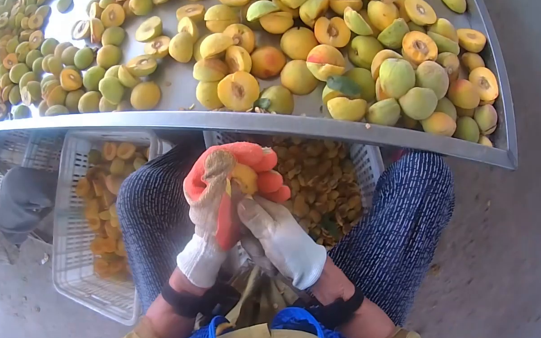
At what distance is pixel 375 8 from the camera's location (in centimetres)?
37.9

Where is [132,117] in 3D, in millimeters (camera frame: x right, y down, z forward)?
(-245, -97, 449)

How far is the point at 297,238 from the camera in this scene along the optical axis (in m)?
0.303

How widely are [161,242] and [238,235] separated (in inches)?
5.84

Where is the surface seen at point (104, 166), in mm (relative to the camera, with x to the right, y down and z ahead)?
(-545, -14, 793)

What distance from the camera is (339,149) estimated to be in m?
0.769

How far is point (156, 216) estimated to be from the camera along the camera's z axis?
0.392 metres

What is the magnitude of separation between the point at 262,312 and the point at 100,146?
746mm

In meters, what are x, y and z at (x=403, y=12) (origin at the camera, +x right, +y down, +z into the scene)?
(0.252, -0.272, 0.391)

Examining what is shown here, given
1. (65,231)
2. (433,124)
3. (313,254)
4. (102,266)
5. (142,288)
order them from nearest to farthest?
(313,254) → (433,124) → (142,288) → (65,231) → (102,266)

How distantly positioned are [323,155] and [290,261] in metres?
0.502

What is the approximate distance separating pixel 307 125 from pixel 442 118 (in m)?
0.213

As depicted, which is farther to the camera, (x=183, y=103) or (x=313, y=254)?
(x=183, y=103)

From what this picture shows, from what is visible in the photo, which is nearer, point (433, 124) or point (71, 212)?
point (433, 124)

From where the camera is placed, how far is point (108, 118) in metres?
0.463

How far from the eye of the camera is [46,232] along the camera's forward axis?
904mm

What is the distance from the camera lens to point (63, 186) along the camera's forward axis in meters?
0.651

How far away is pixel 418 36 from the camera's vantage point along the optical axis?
1.169 ft

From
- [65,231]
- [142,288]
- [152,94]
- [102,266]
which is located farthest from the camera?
[102,266]

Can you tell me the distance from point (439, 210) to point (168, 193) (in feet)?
1.307

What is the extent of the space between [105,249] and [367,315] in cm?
82.8

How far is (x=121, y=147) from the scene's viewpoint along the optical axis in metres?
0.743
